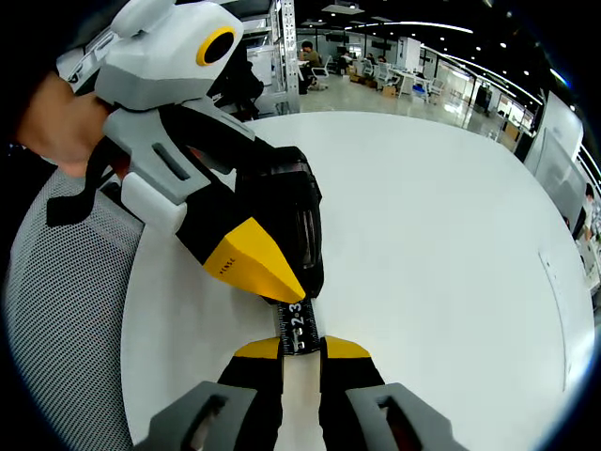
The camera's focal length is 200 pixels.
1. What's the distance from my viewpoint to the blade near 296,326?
10.9 centimetres
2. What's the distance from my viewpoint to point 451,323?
11.9 centimetres
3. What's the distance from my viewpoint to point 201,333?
12.9 centimetres
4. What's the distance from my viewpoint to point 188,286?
15.5 centimetres
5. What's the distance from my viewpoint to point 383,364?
11.0 centimetres
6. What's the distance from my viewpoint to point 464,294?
13.1 centimetres
